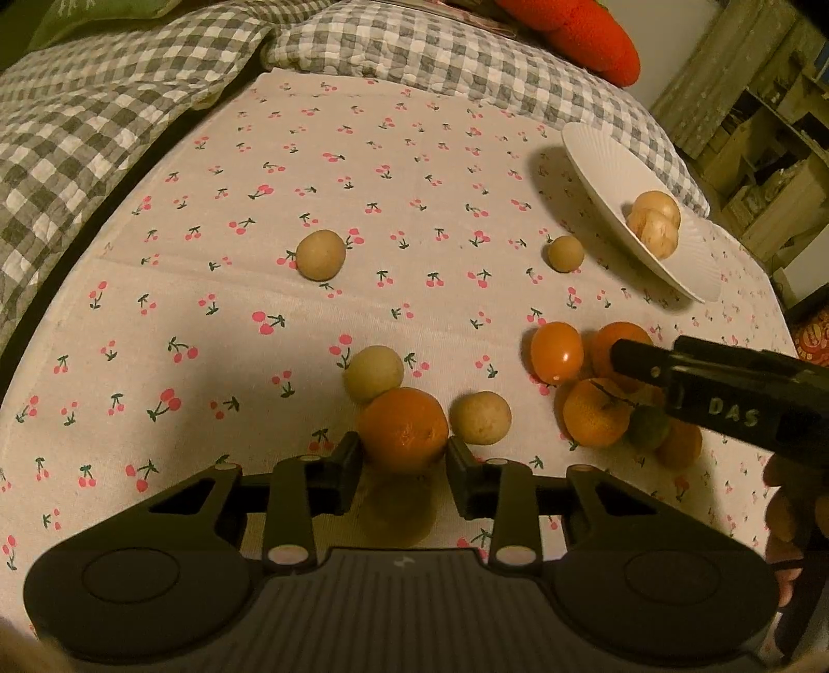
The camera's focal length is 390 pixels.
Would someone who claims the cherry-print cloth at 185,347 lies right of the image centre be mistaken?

Yes

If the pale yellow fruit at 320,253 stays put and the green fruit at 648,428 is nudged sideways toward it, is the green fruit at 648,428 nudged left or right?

Left

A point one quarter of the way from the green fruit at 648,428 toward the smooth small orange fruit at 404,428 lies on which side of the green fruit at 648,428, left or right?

Left

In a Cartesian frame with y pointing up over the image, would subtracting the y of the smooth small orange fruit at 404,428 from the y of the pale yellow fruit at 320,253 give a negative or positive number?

Positive

